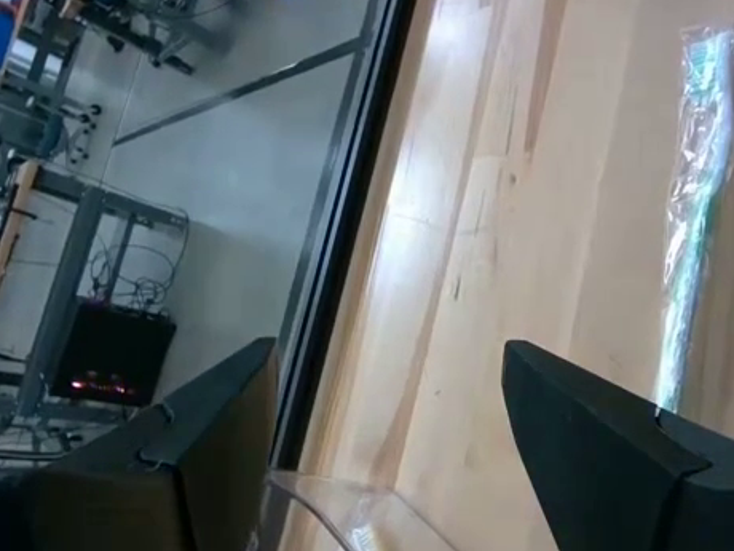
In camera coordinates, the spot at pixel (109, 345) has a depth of 8 ft.
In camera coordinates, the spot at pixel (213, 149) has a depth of 10 ft.
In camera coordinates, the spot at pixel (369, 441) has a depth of 1 ft.
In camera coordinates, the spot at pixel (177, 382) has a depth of 8 ft.
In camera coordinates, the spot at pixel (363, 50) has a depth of 7 ft.
